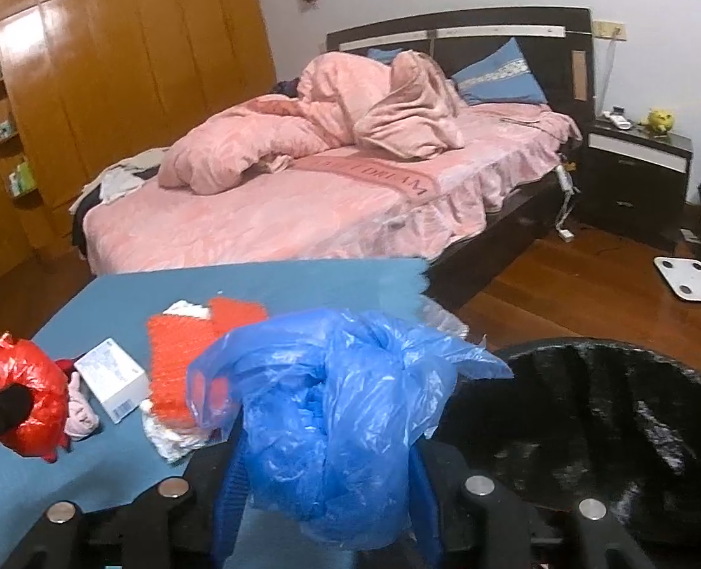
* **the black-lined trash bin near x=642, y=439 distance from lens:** 0.3 m
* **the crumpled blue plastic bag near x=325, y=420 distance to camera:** 0.1 m
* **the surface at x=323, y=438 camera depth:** 0.1 m
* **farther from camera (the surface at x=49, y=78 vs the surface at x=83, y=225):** the surface at x=49, y=78
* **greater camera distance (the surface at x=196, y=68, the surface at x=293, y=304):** the surface at x=196, y=68
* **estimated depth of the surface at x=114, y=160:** 2.6 m
